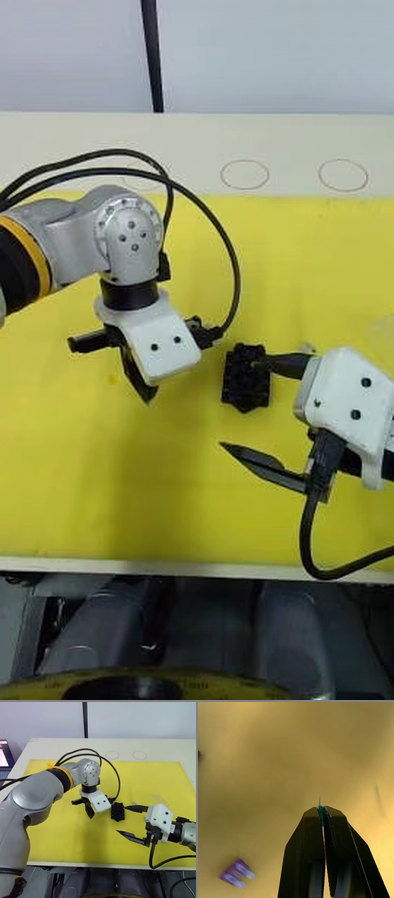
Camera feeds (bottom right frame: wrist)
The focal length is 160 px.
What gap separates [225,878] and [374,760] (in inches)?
5.49

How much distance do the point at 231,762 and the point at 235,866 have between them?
2.82 inches

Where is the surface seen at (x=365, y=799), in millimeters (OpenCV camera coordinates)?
(54, 0, 122)

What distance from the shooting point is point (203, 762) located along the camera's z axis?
0.337 feet

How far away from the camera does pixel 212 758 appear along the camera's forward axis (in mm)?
103

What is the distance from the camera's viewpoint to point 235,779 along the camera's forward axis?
10.6 centimetres

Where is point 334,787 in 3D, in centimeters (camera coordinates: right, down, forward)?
(2.8, -0.9, 11.6)

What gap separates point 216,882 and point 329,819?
0.096 metres

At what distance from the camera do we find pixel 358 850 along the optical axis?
62mm

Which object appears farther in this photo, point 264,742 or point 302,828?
point 264,742

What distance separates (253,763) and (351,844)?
78 mm

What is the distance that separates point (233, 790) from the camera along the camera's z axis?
0.107 m

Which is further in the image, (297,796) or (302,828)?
(297,796)

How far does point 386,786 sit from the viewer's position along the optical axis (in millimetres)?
123

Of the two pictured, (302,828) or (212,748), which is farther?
(212,748)

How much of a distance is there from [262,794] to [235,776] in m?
0.021

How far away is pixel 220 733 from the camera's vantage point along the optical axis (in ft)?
0.332

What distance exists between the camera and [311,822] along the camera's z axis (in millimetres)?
73

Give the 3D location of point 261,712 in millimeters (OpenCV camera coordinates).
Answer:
(-22, -56, 102)

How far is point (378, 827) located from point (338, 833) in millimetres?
78

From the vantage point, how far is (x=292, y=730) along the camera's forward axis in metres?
0.106
